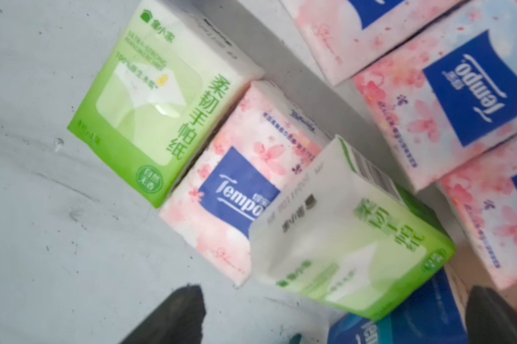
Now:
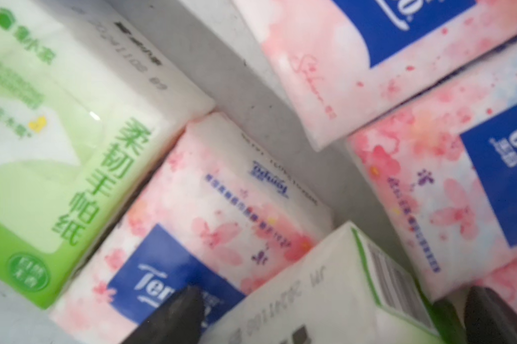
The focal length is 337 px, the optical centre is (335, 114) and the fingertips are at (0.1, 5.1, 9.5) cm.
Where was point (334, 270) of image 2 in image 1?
[328, 161]
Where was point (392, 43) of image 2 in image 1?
[375, 13]
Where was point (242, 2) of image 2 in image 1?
out of view
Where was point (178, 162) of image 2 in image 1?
[246, 105]
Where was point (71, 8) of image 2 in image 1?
[181, 9]
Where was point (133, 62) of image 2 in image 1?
[217, 42]
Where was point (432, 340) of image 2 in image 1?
[400, 207]
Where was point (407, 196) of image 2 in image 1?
[391, 113]
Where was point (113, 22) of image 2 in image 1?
[202, 18]
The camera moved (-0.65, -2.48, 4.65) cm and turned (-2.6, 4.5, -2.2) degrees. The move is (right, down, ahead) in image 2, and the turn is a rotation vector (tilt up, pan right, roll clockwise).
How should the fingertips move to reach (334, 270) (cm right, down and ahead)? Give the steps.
In image 1: (328, 161)
Lens distortion: small
With the camera's turn undone = (328, 161) rotated by (2.6, -4.5, 2.2) degrees = (300, 145)
Shift in y = 145 − 270 = -125 px
Pixels from centre = 145 − 114 = 31 px
Depth = (focal length × move down − pixels from centre × move ahead) ÷ shift = (337 × (-2.48) − 31 × 4.65) ÷ (-125) = (-835.76 − 144.15) ÷ (-125) = -979.91 ÷ (-125) = 7.8 cm
Right of the camera ≈ 0.0 cm
Down from the camera ≈ 3.4 cm
Offset = (right, down, depth) − fingertips = (0.0, 3.4, 7.8) − (0.1, 5.1, 9.5) = (-0.1, -1.7, -1.7) cm
Between the fingers? no
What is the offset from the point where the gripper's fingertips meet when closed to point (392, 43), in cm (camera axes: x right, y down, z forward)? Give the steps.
In image 1: (375, 13)
Lens distortion: small, but non-square pixels can throw off triangulation
Depth by eye ≈ 7.8 cm
Right of the camera = (x − centre x) × depth ÷ focal length = (392 − 335) × 7.8 ÷ 337 = 1.3 cm
Down from the camera = (y − centre y) × depth ÷ focal length = (43 − 114) × 7.8 ÷ 337 = -1.6 cm
Offset = (right, down, depth) − fingertips = (1.3, -1.6, 7.8) − (0.1, 5.1, 9.5) = (1.2, -6.7, -1.7) cm
Between the fingers? no
